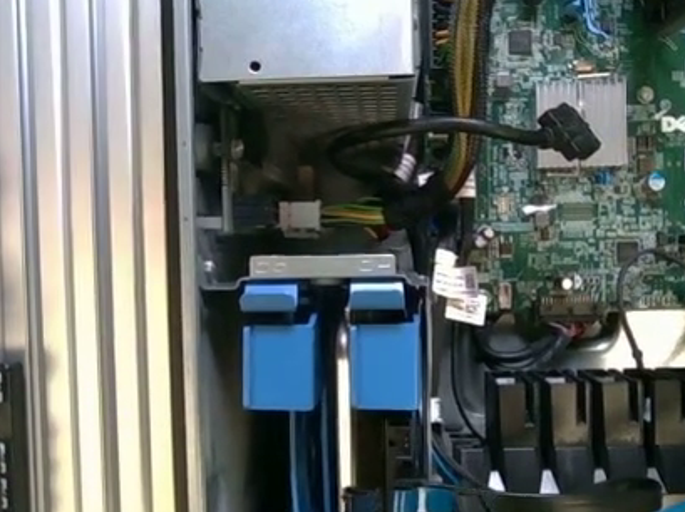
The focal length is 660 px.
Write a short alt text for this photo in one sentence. The inside of an open computer chassis, with a green circuit board, bundled cables and two blue plastic parts.
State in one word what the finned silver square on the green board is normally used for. Cooling
Work out which of the surface at (317, 46) and the point seen at (29, 107) is closer to the camera. the surface at (317, 46)
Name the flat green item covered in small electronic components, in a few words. A computer circuit board
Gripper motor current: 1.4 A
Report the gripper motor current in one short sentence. The gripper motor current is 1.4 A.
